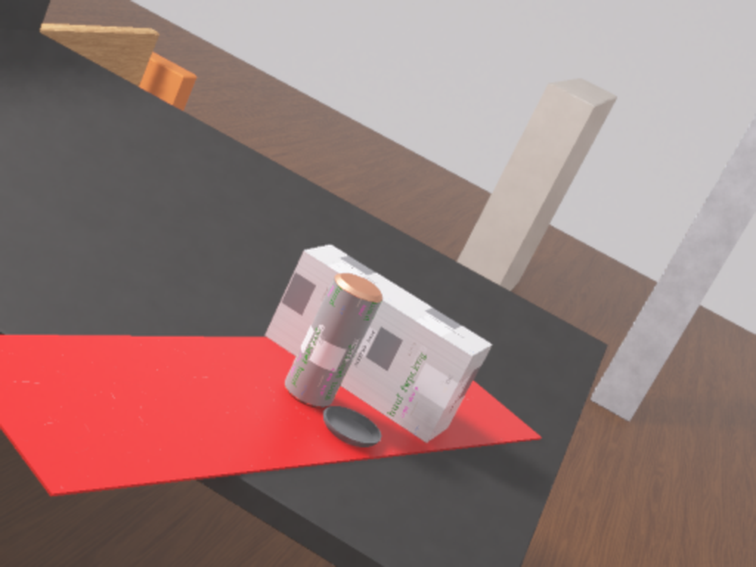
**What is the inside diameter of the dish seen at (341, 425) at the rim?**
5.9 centimeters.

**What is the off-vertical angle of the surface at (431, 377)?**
0 deg.

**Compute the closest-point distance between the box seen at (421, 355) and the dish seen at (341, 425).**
4.9 centimeters.

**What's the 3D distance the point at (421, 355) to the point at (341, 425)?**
11.5 centimeters.

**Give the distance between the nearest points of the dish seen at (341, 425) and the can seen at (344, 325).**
0.7 centimeters.

